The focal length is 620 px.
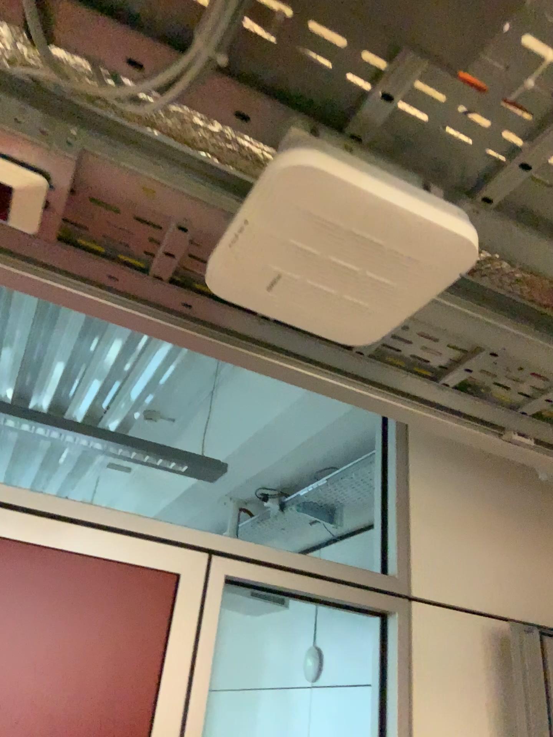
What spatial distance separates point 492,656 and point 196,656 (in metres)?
0.69

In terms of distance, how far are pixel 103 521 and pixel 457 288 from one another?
773 millimetres

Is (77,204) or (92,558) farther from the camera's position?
(92,558)

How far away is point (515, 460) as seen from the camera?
1.27 metres

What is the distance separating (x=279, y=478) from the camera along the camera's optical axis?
10.8 ft

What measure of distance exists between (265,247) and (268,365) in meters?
0.35

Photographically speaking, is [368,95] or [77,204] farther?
[77,204]

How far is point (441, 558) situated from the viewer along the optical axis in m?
1.45

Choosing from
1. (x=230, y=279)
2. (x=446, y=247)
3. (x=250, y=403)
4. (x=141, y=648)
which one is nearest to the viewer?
(x=446, y=247)

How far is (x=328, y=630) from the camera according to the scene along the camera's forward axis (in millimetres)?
3033

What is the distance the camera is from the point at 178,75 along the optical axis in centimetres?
53

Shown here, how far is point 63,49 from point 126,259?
0.26 m

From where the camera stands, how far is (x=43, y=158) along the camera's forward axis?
0.62m

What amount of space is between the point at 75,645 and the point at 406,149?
94 cm

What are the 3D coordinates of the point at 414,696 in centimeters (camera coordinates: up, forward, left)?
(-69, 126, -29)

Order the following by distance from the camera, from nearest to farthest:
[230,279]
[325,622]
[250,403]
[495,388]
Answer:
[230,279] < [495,388] < [250,403] < [325,622]

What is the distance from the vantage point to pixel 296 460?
304 centimetres

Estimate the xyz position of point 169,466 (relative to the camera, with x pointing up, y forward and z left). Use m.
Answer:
(-0.40, 2.33, 0.40)

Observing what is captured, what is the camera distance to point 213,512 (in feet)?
12.2

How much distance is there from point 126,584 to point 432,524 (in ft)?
2.44

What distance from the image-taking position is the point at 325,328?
2.31 ft

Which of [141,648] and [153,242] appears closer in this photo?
[153,242]

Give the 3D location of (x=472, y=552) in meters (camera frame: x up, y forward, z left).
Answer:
(-0.46, 1.49, -0.48)
